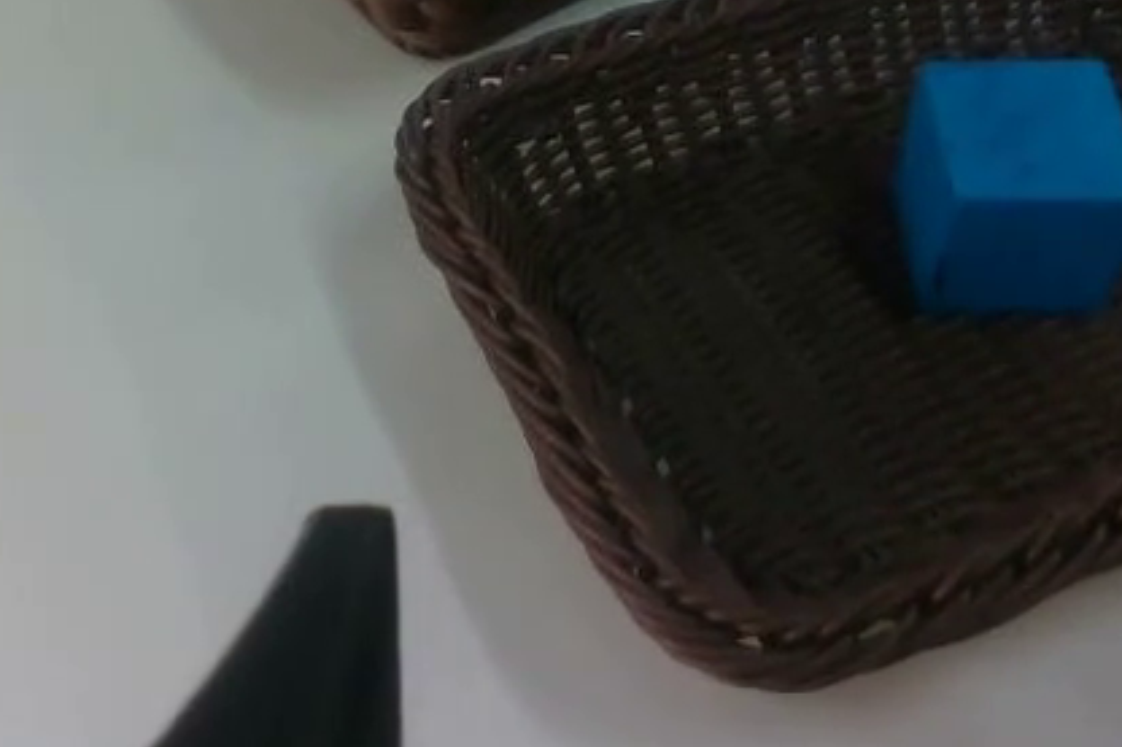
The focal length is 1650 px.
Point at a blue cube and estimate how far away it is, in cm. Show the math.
Position in the image: (1023, 192)
Edge pixels: (1023, 60), (1023, 311)
Size in the image = 311 - 60 = 251 px
True size ~ 6.8 cm
Distance = focal length * true size / size in the image = 1650 * 6.8 / 251 = 44.7 cm
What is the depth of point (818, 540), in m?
0.419
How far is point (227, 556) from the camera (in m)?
0.431
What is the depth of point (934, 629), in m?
0.357
